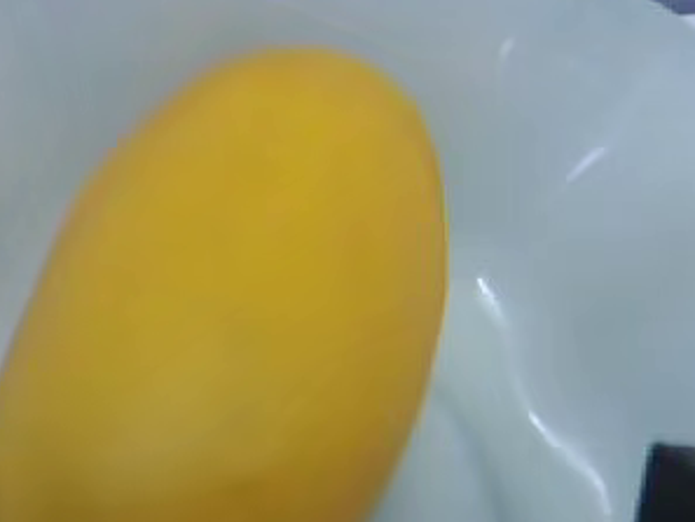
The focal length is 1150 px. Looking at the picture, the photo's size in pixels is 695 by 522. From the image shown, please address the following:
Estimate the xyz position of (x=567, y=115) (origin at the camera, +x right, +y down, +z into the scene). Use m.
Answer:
(0.038, -0.025, 0.202)

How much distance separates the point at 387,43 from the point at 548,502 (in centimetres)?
8.9

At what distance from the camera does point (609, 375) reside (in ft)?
0.705

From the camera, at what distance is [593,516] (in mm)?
214

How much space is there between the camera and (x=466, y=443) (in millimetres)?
221

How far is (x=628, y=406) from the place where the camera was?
21.3 centimetres

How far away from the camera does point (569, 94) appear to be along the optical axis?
0.657 feet

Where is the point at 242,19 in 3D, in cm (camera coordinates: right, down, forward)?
(-1.8, -4.1, 19.3)

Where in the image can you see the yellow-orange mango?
(218,363)

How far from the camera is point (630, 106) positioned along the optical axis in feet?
0.655

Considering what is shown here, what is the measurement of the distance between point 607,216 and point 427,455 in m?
0.055

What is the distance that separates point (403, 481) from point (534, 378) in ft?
0.105

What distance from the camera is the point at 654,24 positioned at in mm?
200

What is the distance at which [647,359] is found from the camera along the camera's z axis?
21.0cm

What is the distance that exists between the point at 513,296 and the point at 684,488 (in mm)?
115

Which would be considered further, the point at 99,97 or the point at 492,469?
the point at 492,469

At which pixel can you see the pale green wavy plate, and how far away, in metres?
[689,235], 0.201 metres
